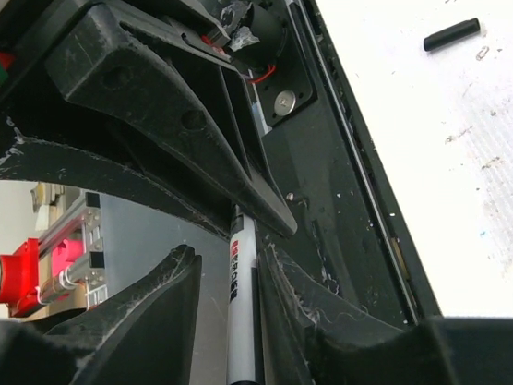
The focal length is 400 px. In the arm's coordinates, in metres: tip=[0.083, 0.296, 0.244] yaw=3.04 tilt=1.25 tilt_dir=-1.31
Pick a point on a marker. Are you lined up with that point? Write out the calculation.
Marker: pixel (245, 384)
Where the gripper would land if lowered vertically: (232, 252)
Error right in the picture ≈ 0.034 m
Error up in the picture ≈ -0.038 m
Picture right, in the arm's axes = (cos(yaw), sin(yaw)) = (cos(3.04), sin(3.04)) = (-0.995, 0.101)
Picture up, in the arm's axes = (-sin(yaw), cos(yaw)) = (-0.101, -0.995)
Move = error right × picture right + error up × picture up = 0.034 × (-0.995, 0.101) + (-0.038) × (-0.101, -0.995) = (-0.030, 0.041) m
New position = tip + move = (0.083, 0.296) + (-0.030, 0.041) = (0.053, 0.337) m
Length of the move = √((-0.030)² + 0.041²) = 0.051 m
Lined up (within 0.02 m)? 0.051 ≥ 0.02, so no
